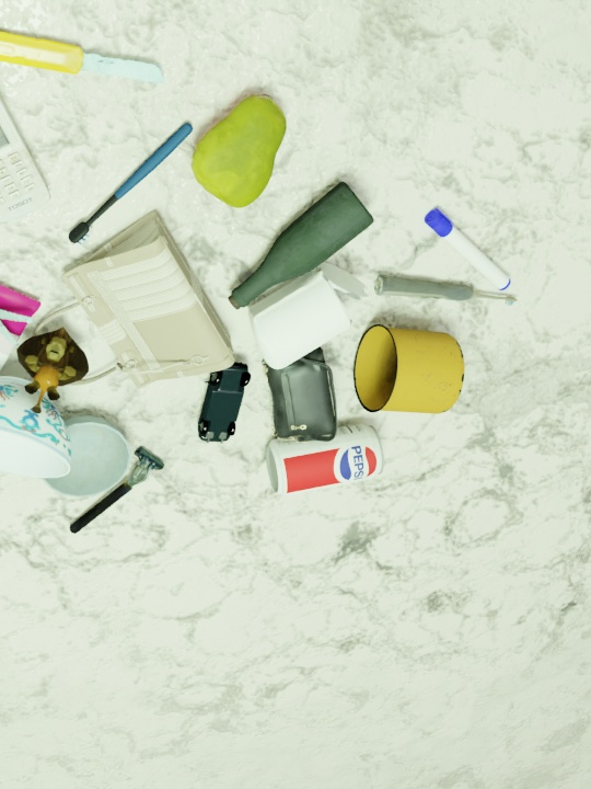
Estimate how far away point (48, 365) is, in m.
0.995
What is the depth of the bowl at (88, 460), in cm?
115.5
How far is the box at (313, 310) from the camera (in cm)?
109.7
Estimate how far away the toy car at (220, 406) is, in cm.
116.5
